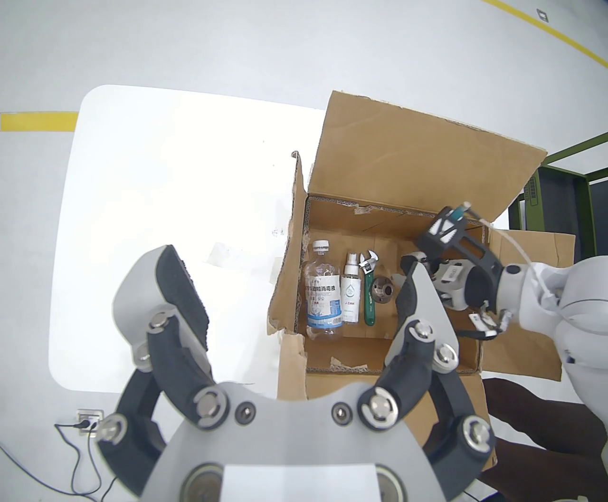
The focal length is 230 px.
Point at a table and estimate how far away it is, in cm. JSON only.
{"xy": [166, 167], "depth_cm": 43.3}
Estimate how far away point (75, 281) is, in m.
0.39
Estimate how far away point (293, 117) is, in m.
0.48
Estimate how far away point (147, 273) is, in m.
0.09
